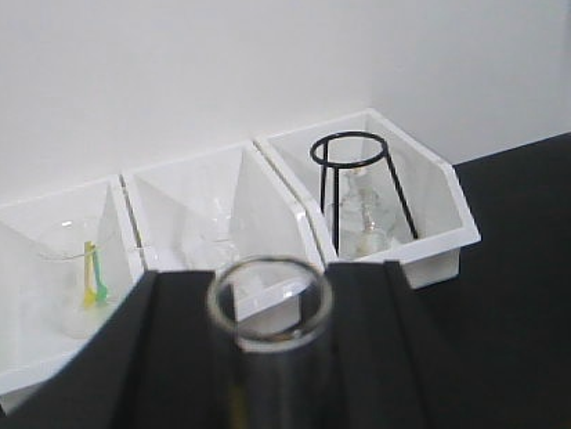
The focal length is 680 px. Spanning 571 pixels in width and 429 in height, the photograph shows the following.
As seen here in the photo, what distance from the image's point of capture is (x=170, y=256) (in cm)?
78.6

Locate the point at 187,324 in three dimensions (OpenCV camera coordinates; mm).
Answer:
(-14, 16, 100)

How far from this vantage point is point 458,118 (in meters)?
0.889

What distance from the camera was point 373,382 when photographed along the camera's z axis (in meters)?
0.088

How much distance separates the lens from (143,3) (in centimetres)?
69.1

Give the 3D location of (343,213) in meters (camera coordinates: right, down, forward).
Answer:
(0.062, -0.001, 0.732)

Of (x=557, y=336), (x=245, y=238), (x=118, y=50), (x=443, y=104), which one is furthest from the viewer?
(x=443, y=104)

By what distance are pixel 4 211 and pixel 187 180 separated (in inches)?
7.81

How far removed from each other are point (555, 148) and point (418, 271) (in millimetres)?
356

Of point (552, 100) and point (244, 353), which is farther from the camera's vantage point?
point (552, 100)

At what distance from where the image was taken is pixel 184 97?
29.65 inches

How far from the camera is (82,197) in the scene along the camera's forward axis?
74.9cm

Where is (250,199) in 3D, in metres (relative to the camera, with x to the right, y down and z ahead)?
(-0.039, -0.016, 0.779)

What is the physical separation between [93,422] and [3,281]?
2.185 feet

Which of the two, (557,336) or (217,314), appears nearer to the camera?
(217,314)

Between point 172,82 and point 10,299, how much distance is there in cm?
27.9

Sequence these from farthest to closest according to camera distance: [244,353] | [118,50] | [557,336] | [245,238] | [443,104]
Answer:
1. [443,104]
2. [245,238]
3. [118,50]
4. [557,336]
5. [244,353]

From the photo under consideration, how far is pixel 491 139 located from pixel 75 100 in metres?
0.542

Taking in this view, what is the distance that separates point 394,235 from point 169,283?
670 millimetres

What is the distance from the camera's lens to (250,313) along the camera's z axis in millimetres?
103

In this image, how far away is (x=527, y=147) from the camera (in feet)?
3.063

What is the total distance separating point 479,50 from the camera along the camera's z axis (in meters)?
0.854
